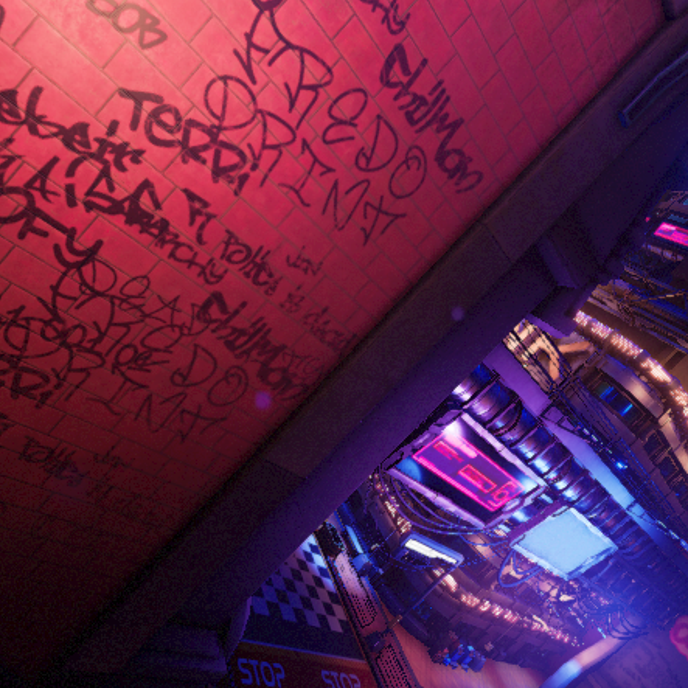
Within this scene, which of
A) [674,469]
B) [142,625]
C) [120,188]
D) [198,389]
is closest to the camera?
[120,188]

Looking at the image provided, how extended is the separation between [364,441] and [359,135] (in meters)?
7.36

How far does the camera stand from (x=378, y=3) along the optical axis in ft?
23.4

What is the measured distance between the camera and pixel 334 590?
97.4 feet

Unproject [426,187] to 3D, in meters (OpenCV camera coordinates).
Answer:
(1.48, -2.77, 8.77)

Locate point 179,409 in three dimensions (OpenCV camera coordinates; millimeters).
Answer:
(-2919, 1178, 9103)

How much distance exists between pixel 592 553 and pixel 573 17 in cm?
2351

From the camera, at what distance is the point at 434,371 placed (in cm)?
1223

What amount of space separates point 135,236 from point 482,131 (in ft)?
19.6

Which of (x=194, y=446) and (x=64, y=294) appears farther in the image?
(x=194, y=446)

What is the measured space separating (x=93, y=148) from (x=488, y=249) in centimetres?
672

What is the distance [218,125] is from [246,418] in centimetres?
521

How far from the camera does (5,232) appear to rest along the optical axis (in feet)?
22.6

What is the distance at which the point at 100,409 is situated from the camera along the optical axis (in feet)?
28.1

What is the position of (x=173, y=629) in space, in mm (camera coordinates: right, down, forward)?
(-4372, 7401, 13049)

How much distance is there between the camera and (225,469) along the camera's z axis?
33.4 ft

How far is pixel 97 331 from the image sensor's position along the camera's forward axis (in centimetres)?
793

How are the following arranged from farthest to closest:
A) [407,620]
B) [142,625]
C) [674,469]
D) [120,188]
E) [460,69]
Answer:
1. [674,469]
2. [407,620]
3. [142,625]
4. [460,69]
5. [120,188]

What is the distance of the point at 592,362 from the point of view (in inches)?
1218

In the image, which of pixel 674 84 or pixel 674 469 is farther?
pixel 674 469

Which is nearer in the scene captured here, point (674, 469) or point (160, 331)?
point (160, 331)

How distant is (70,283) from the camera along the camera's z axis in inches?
294

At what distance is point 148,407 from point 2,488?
8.61ft
